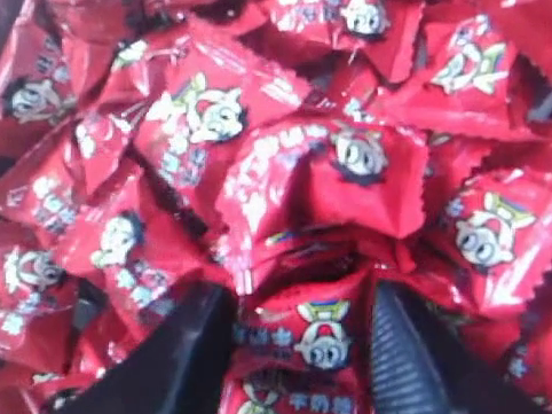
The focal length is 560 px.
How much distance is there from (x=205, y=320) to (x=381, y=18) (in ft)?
0.236

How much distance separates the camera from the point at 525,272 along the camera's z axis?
4.03 inches

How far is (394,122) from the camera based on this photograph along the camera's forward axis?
0.113m

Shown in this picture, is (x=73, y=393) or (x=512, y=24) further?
(x=73, y=393)

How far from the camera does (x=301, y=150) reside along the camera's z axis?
0.325ft

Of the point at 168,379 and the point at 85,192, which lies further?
the point at 85,192

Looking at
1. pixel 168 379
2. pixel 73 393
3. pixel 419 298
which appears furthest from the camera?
pixel 73 393

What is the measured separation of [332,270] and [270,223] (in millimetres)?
21

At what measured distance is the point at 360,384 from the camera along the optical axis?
11.9 centimetres

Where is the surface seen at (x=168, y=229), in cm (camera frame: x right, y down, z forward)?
(-2.3, 0.5, 12.5)

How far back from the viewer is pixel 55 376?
13.9 centimetres

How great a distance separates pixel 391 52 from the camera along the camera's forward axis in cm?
11.8

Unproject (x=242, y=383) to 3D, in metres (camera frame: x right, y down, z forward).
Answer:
(-0.007, 0.038, 0.124)

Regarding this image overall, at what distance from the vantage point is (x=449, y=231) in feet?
0.365

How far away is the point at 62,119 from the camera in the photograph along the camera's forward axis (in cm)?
13.5

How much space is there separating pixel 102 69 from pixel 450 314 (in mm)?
89

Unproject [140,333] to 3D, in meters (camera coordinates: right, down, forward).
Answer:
(-0.028, 0.026, 0.121)

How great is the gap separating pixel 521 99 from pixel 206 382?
3.11 inches

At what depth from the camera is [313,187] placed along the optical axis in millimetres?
102

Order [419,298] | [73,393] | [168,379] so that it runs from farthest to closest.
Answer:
[73,393] > [419,298] > [168,379]

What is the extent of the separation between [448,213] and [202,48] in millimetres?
61

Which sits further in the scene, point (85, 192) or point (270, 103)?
point (85, 192)
